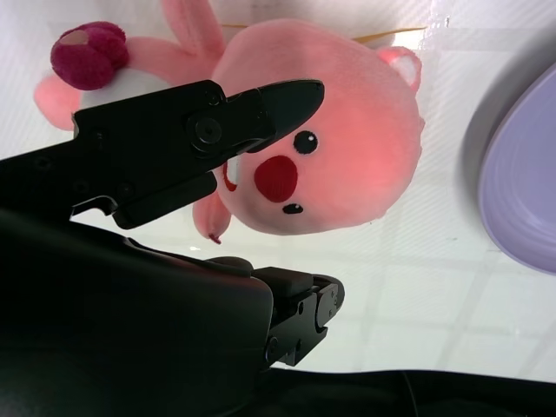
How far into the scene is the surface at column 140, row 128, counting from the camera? approximately 74 mm
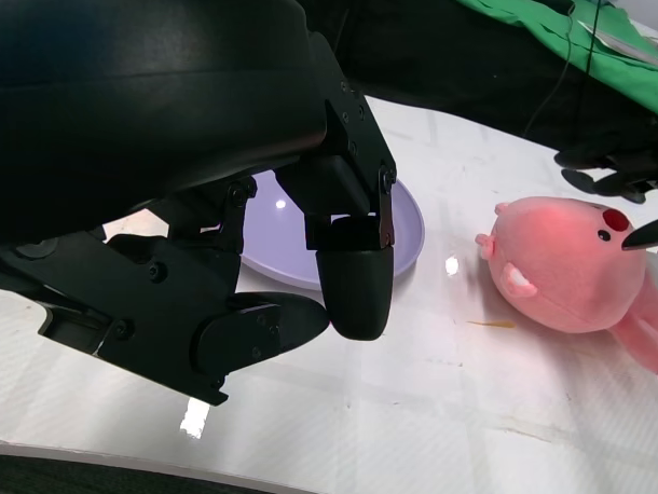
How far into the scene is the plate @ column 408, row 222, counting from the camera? approximately 391 mm
